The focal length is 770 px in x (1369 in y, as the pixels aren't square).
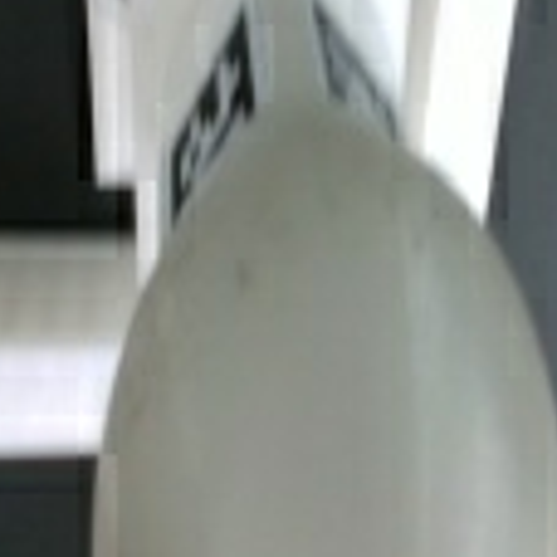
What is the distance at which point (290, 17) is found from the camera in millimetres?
123

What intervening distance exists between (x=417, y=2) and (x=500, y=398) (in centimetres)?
12.7

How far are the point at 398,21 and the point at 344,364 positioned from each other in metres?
0.082

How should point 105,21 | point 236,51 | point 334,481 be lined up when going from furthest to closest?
1. point 105,21
2. point 236,51
3. point 334,481

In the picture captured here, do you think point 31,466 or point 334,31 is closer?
point 334,31

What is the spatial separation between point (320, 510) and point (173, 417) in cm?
1.7

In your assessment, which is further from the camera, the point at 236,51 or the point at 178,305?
the point at 236,51

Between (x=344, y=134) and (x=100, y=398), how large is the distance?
136 mm

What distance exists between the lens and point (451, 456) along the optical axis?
3.15 inches

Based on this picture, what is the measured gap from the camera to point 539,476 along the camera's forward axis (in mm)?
84

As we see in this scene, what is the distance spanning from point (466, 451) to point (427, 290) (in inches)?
0.43

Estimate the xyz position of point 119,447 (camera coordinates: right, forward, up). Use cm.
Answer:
(-1.8, 9.0, -1.1)

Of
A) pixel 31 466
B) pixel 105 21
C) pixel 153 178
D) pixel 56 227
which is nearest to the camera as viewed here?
pixel 153 178

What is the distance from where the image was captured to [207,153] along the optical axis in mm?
122

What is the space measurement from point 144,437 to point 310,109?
3.3 cm

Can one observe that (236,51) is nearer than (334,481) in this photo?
No

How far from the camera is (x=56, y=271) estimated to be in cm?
22.3

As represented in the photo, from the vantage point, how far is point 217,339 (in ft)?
0.279

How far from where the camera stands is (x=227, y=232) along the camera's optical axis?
89 mm

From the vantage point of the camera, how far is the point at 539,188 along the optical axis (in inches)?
9.70

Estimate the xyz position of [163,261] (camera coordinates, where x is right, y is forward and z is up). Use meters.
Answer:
(-0.014, 0.093, 0.001)

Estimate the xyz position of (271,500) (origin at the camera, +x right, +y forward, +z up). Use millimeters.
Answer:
(-1, 81, -13)

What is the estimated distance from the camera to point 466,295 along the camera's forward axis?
0.086m
